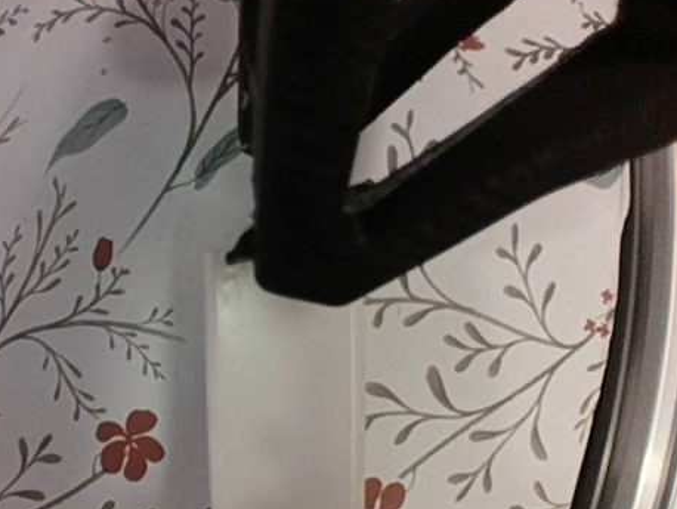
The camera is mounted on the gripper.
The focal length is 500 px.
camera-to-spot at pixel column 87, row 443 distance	10.8 cm
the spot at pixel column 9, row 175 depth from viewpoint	11.6 cm
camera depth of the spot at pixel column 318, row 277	6.8 cm
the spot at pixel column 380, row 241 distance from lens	6.4 cm
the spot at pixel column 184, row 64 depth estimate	12.8 cm
